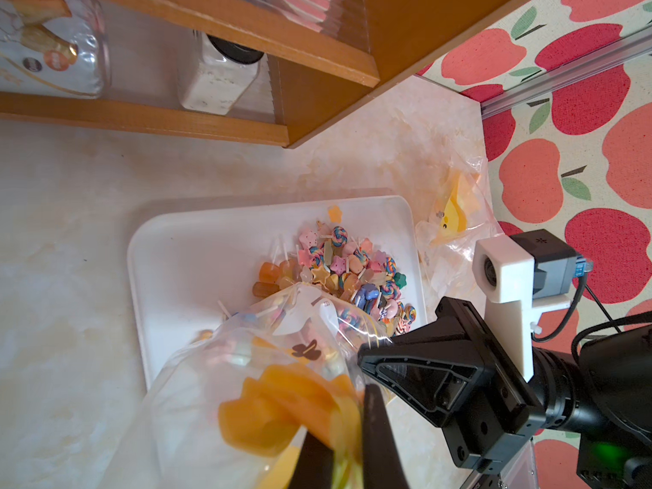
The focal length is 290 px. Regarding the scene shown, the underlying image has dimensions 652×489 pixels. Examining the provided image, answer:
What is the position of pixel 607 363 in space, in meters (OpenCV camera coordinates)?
(0.187, 0.074, 0.185)

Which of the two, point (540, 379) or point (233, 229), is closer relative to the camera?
point (540, 379)

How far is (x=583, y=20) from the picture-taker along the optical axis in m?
0.464

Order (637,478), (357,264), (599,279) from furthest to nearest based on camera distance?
(599,279) → (357,264) → (637,478)

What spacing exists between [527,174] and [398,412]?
0.601 m

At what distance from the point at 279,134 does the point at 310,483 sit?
0.982ft

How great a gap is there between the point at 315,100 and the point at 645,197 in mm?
676

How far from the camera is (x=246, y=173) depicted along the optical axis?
311 mm

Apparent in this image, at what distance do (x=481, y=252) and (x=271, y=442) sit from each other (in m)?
0.160

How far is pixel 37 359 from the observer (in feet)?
0.697

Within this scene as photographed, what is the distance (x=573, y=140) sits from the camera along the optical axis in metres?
0.604

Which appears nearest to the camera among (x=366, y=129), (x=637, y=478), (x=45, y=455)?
(x=637, y=478)

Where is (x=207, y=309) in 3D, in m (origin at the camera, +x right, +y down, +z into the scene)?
(-0.111, 0.056, 0.277)

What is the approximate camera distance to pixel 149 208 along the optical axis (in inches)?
10.13

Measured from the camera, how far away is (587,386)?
19.4 centimetres

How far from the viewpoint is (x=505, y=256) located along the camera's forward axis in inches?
6.71

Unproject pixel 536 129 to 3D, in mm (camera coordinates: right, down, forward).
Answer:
(500, -255, 655)

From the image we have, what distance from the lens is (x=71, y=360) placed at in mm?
223

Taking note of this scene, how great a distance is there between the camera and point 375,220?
0.422 meters

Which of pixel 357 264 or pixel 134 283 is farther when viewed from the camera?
pixel 357 264

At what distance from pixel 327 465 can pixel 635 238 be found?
77.5 cm

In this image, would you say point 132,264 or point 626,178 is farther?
point 626,178

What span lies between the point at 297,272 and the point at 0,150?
0.797ft
